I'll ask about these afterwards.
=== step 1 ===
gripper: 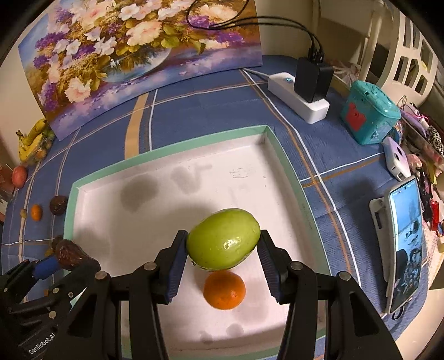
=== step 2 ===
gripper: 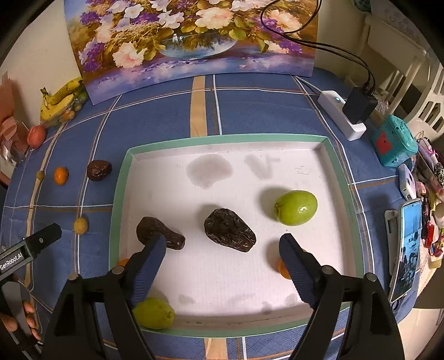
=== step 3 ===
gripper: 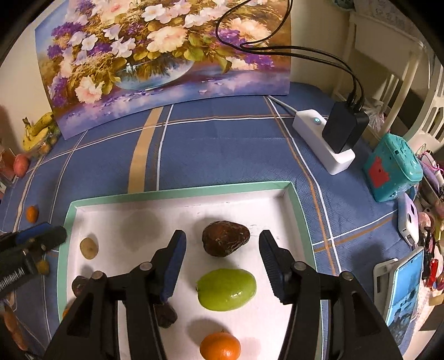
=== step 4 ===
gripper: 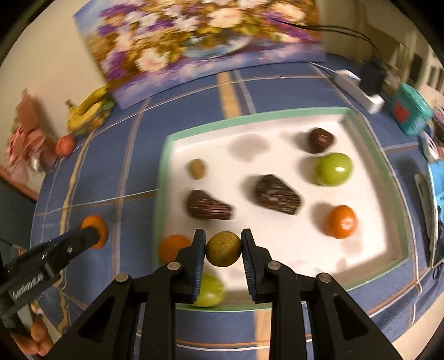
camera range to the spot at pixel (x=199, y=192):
18 centimetres
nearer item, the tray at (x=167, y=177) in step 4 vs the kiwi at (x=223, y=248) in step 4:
the kiwi
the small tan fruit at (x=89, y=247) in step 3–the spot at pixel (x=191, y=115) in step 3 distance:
26 centimetres
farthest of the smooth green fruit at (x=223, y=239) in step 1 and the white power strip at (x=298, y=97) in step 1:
the white power strip
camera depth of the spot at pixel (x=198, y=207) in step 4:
18 centimetres
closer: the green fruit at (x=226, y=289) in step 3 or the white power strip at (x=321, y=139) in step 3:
the green fruit
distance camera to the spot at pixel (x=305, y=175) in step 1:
18 centimetres
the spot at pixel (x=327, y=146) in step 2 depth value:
21 centimetres
